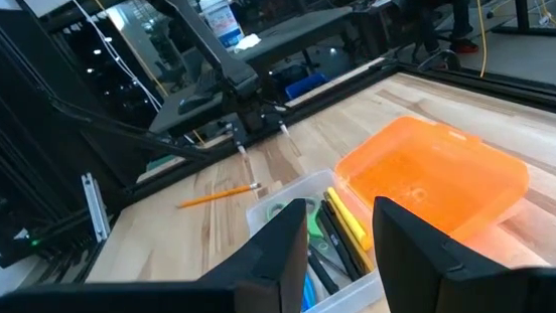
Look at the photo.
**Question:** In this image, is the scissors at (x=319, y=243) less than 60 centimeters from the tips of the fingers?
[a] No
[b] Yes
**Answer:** b

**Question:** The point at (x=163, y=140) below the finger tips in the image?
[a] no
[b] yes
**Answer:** a

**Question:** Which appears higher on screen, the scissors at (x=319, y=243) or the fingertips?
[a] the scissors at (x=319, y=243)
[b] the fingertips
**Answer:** b

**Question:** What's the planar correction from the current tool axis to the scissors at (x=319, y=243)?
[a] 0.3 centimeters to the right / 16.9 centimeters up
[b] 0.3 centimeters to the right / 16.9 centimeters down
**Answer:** b

